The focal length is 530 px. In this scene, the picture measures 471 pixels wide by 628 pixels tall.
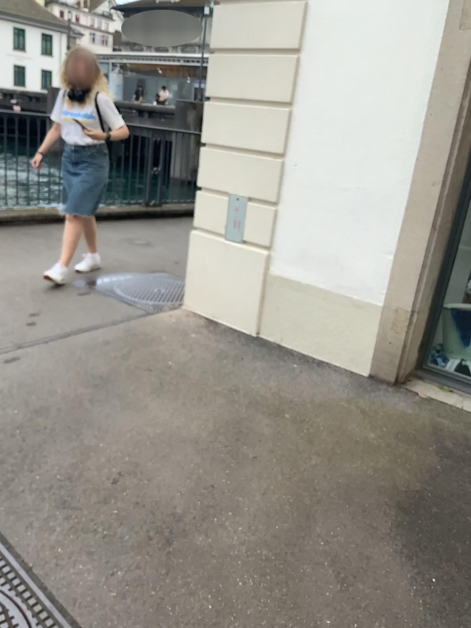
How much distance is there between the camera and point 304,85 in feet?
9.60

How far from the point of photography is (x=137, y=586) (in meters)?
1.56

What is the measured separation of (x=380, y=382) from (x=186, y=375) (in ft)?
3.52

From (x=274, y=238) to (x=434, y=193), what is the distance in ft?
3.16

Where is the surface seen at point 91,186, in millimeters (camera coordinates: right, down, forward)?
(-1051, -881, 3879)

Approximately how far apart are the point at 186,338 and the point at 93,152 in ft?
5.43

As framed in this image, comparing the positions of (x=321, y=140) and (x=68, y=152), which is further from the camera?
(x=68, y=152)

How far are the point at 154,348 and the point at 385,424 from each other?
4.37 ft

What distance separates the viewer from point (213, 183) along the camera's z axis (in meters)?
3.44

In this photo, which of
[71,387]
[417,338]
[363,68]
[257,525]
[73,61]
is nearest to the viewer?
[257,525]

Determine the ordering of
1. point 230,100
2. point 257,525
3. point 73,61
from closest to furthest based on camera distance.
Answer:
point 257,525 < point 230,100 < point 73,61

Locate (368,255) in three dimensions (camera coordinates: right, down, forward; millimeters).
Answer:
(723, -282, 2877)

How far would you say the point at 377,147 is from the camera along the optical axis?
2.73 m

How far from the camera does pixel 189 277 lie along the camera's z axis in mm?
3682

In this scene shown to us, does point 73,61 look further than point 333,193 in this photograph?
Yes

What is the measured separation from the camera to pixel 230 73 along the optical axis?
3.21m

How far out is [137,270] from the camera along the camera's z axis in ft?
15.1

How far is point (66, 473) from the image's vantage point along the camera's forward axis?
1.98 meters

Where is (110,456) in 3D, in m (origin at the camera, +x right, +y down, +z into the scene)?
(-0.49, 0.59, 2.10)

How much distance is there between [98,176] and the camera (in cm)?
390

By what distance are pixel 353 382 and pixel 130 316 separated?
4.92 ft

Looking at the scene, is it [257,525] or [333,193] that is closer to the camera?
[257,525]

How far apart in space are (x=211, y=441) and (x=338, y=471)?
54cm
